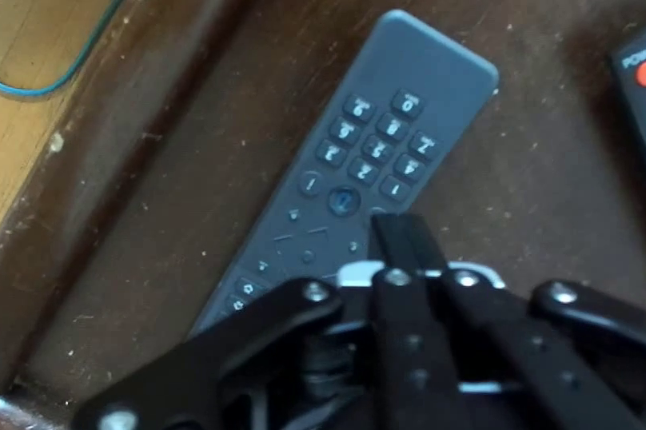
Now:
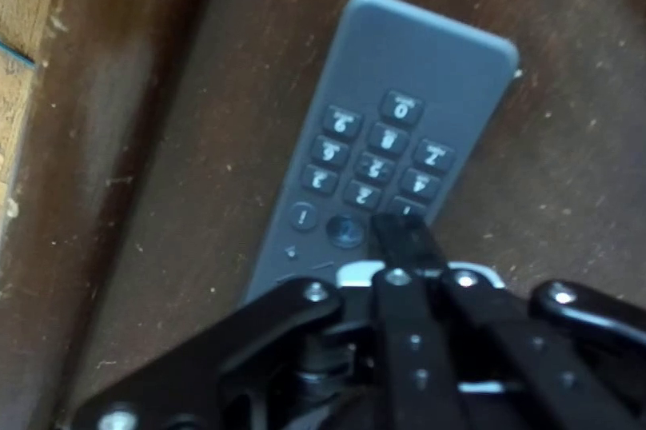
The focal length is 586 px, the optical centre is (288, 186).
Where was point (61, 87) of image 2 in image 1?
[134, 43]
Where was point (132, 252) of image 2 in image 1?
[137, 209]
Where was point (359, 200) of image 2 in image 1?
[360, 175]
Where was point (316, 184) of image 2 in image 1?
[328, 157]
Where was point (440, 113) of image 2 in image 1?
[435, 114]
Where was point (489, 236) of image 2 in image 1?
[446, 229]
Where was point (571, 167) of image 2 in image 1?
[514, 179]
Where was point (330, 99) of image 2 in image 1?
[354, 88]
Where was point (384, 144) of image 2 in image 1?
[389, 130]
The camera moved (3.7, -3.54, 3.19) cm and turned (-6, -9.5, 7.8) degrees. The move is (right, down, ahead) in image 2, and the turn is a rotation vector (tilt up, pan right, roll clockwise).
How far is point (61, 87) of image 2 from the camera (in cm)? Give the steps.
Same point in image 1: (134, 43)
Lens distortion: small
Without the rotation = (134, 43) rotated by (6, 9.5, -7.8) degrees = (209, -2)
Parallax in x = 209 - 61 = 148 px
Pixels from centre = 209 - 288 = -79 px
Depth = (focal length * move right - pixels from centre * move ahead) / parallax = (586 * 3.7 - (-79) * 3.19) / 148 = (2168.2 - (-252.01)) / 148 = 2420.21 / 148 = 16.4 cm
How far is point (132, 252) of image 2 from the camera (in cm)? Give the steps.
Same point in image 1: (137, 209)
Lens distortion: small
Without the rotation = (137, 209) rotated by (6, 9.5, -7.8) degrees = (237, 161)
Parallax in x = 237 - 132 = 105 px
Pixels from centre = 237 - 288 = -51 px
Depth = (focal length * move right - pixels from centre * move ahead) / parallax = (586 * 3.7 - (-51) * 3.19) / 105 = (2168.2 - (-162.69)) / 105 = 2330.89 / 105 = 22.2 cm
